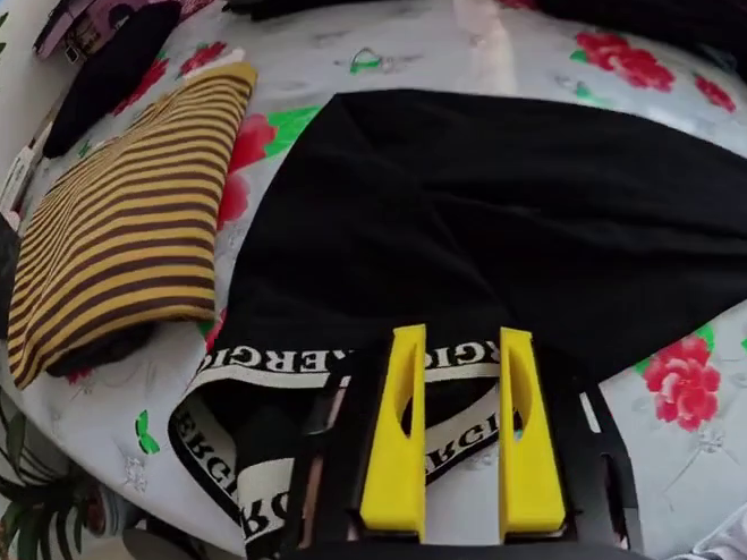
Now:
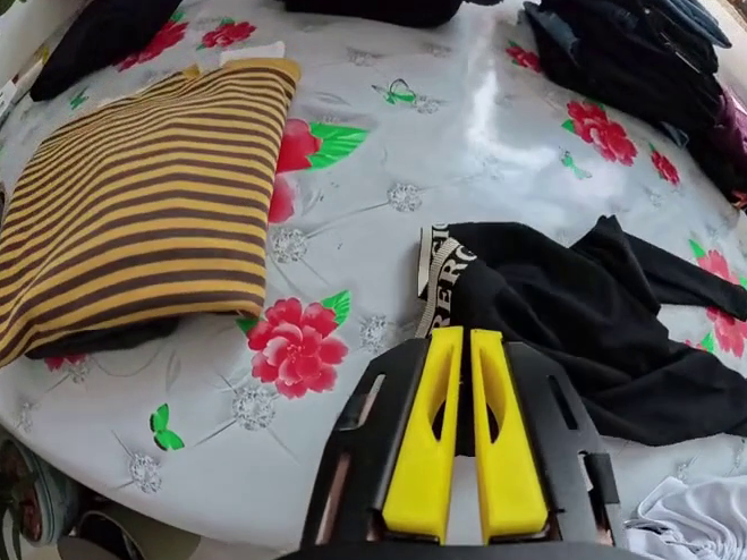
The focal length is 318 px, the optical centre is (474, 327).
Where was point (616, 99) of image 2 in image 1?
[634, 23]
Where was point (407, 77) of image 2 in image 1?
[372, 45]
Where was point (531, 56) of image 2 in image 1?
out of view
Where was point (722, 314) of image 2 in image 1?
out of view
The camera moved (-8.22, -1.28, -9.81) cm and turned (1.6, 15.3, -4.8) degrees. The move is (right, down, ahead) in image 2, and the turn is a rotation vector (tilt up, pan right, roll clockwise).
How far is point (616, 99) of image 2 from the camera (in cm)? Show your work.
Same point in image 1: (634, 23)
Lens distortion: too large to triangulate
Estimated depth ≈ 52.6 cm
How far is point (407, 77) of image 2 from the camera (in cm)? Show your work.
Same point in image 1: (372, 45)
Lens distortion: too large to triangulate
Estimated depth ≈ 38.1 cm
